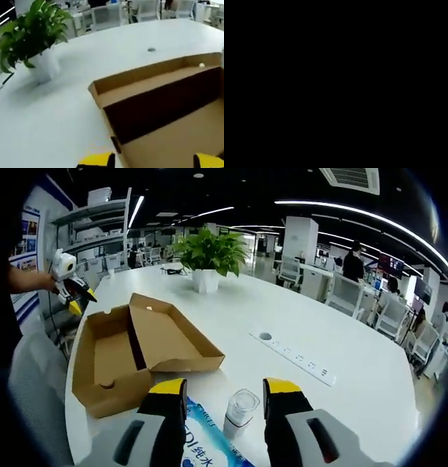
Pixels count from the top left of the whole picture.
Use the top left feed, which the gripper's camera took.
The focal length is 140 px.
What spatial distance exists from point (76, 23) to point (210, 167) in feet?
13.15

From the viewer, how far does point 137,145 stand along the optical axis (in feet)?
0.81

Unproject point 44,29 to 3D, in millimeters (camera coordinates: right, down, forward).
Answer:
(-263, -192, 438)

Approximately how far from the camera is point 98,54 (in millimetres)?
648

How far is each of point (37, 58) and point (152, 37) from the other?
58.6 centimetres

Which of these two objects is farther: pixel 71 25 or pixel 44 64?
pixel 71 25

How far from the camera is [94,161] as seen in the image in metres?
0.09

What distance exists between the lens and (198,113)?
26.6cm

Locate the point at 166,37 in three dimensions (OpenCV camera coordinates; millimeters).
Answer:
(290, -264, 695)

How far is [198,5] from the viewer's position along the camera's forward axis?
267.8cm

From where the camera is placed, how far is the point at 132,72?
1.260 ft

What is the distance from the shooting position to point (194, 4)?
8.307 feet

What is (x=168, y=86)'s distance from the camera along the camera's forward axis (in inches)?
9.54

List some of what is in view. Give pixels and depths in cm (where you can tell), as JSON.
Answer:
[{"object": "table", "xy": [23, 128]}, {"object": "brown cardboard shoe box", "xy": [190, 131], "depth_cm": 23.7}, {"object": "potted plant", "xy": [33, 36]}]

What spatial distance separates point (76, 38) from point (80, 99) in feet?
2.41

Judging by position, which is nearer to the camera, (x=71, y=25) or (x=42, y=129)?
(x=42, y=129)

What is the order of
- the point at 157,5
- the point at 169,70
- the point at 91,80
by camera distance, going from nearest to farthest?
the point at 169,70 → the point at 91,80 → the point at 157,5

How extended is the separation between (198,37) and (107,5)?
5.195 feet
